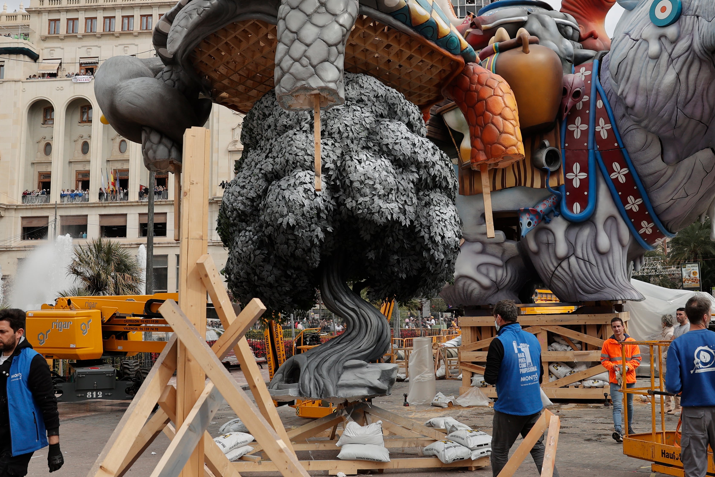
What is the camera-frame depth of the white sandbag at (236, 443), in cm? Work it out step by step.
Opposite edges: (220, 448), (250, 434)
Actual size parallel to the image plane ≈ 31.3 cm
Size in the image = √((250 - 220)² + (448 - 434)²) = 33 px
Focal length ≈ 720 px
Depth = focal length × actual size / size in the image = 720 × 31.3 / 33 = 682.9 cm
